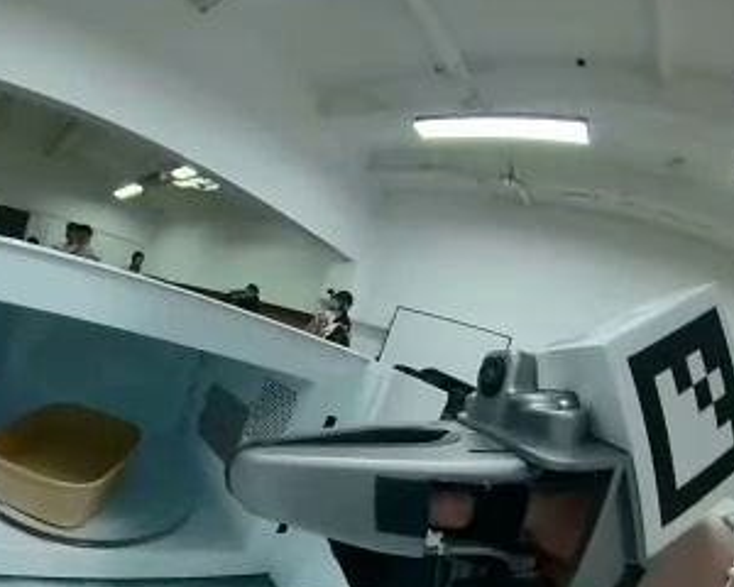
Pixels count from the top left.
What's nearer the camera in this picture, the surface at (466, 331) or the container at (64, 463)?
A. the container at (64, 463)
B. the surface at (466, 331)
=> A.
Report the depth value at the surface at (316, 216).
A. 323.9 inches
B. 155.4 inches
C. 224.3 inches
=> B.
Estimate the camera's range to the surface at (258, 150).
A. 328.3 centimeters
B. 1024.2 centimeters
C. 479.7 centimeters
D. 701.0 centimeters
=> A.
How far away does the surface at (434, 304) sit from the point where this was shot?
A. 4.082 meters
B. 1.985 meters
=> A.
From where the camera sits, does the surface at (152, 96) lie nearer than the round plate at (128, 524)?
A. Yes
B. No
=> B.
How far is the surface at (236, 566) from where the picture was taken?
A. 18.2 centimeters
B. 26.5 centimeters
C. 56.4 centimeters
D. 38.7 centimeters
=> B.
